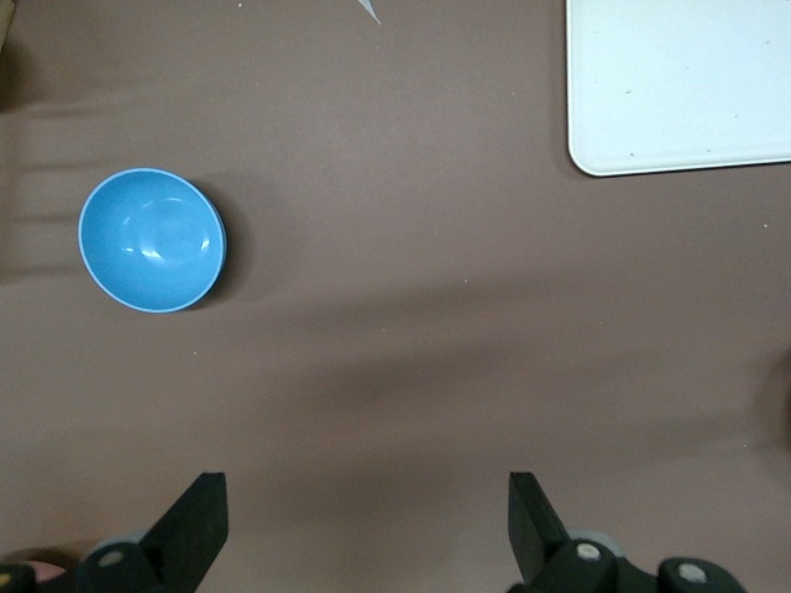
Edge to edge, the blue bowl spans 13 cm.
